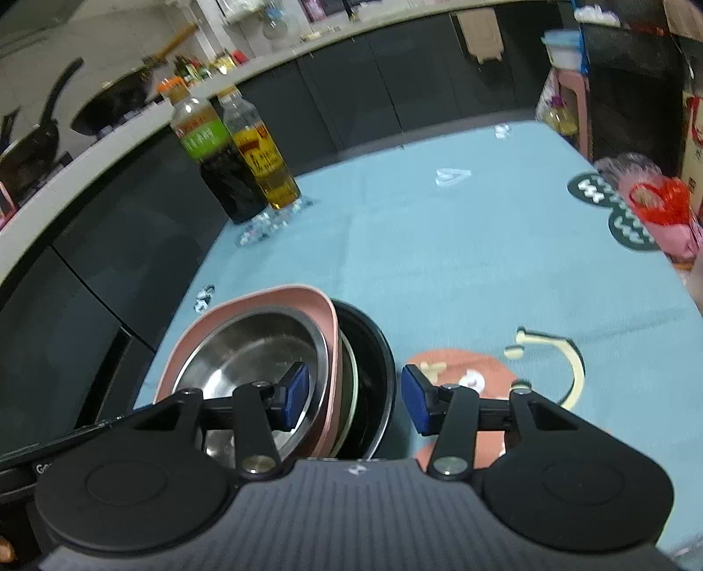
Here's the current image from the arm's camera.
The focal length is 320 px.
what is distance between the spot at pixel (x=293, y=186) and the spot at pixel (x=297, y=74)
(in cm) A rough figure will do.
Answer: 127 cm
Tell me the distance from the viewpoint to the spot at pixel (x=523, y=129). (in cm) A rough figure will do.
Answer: 43 cm
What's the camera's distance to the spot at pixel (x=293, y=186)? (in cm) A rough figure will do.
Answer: 50 cm
